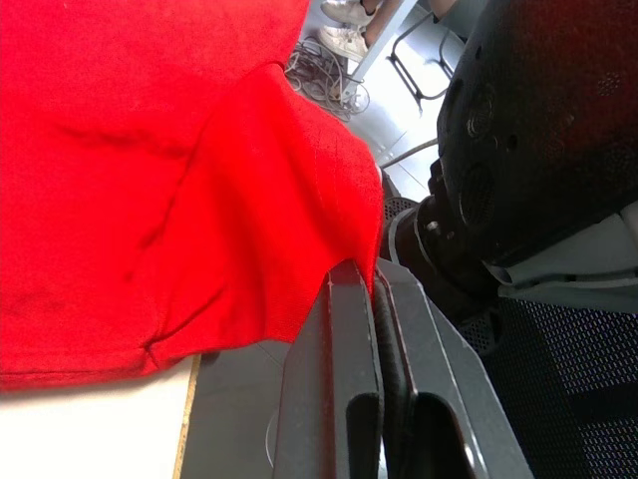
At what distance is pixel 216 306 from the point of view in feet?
0.46

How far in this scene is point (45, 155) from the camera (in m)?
0.15

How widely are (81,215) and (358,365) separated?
12.8 centimetres

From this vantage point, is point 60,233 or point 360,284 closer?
point 360,284

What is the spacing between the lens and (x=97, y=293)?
0.13m

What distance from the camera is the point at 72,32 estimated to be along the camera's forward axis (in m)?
0.17

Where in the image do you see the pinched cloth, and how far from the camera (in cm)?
(328, 215), 10.1 cm

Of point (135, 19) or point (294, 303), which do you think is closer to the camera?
point (294, 303)

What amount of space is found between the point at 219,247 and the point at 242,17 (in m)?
0.12

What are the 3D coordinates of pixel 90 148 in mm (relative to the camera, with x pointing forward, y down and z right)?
(156, -36, -91)

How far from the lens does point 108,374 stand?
122 mm

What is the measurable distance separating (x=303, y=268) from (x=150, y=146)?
9.4 centimetres

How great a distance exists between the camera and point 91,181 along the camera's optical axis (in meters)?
0.15

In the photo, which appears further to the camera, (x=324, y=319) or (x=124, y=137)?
(x=124, y=137)

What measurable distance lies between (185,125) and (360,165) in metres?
0.10

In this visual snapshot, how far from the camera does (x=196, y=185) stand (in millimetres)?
158

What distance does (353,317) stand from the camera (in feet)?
0.23

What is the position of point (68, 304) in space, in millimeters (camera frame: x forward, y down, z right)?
(128, 21, -82)
